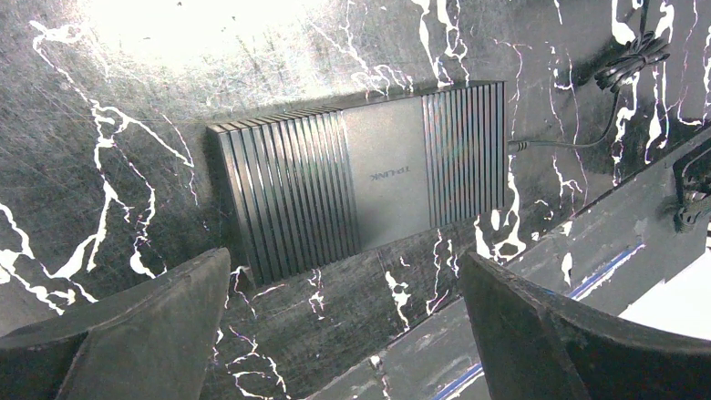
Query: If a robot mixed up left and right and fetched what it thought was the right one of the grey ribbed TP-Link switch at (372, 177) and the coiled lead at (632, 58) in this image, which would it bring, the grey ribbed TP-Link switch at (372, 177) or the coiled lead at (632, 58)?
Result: the grey ribbed TP-Link switch
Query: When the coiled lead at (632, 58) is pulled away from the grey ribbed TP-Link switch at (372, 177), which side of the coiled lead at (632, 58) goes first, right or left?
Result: right
